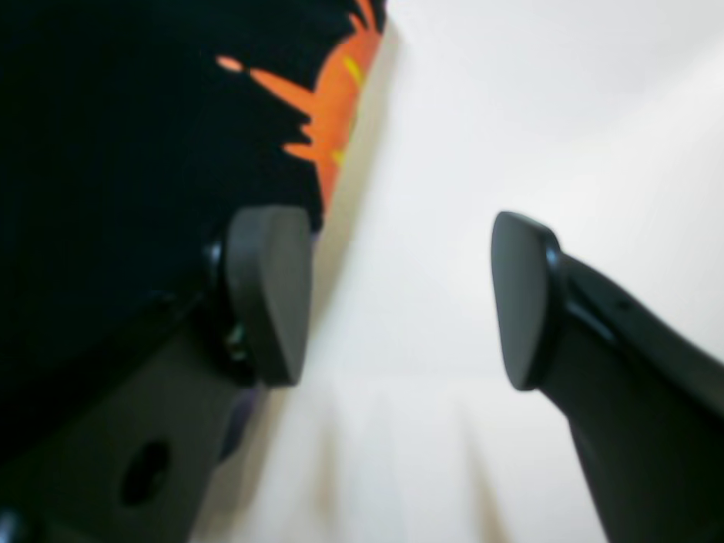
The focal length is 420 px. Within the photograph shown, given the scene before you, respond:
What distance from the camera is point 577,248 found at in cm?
21.1

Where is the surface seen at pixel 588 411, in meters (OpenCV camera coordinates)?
(0.041, 0.025, 0.072)

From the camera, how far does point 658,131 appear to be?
0.757 feet

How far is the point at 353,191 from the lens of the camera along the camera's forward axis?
7.53 inches

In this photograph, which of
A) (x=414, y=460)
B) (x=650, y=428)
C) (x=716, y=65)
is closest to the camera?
(x=650, y=428)

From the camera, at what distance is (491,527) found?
0.187 meters

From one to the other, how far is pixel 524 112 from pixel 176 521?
221mm

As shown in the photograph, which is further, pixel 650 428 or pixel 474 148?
pixel 474 148

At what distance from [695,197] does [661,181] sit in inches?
1.03

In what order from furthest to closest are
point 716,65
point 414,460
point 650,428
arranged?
point 716,65 > point 414,460 > point 650,428

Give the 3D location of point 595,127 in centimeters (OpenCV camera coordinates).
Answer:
(12.9, -8.0, 22.2)

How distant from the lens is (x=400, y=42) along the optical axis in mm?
204

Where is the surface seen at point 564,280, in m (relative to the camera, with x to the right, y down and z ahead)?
(0.040, 0.002, 0.079)

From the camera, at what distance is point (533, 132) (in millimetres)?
213

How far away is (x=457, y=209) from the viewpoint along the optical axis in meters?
0.200

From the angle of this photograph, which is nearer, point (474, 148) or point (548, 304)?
point (548, 304)

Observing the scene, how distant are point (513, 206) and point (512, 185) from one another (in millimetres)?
11

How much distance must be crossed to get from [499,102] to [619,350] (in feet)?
0.593

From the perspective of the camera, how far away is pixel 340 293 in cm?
18.5

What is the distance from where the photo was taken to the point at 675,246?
22.5 cm

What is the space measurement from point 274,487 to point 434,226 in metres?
0.130

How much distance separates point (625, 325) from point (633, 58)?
24.3 cm

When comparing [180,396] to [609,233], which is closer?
[180,396]
